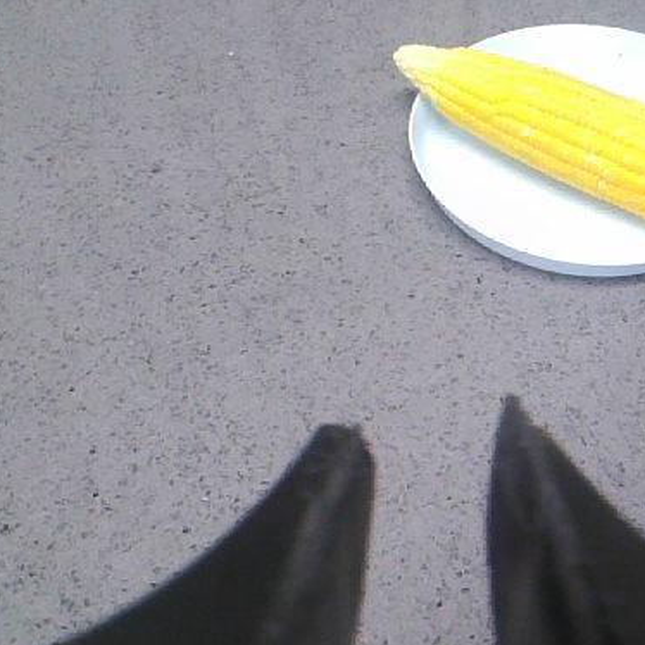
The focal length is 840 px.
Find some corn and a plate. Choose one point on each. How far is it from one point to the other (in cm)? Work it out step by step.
Corn: pixel (621, 149), depth ≈ 38.9 cm
Plate: pixel (544, 225), depth ≈ 41.1 cm
Gap across the image ≈ 4.6 cm
Depth gap = 41.1 - 38.9 = 2.2 cm
Straight-line distance = sqrt(gap across the image^2 + depth gap^2) = sqrt(4.6^2 + 2.2^2) = 5.1 cm
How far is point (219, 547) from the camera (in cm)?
8.3
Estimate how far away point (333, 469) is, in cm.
10.3
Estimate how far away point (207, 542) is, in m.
0.317
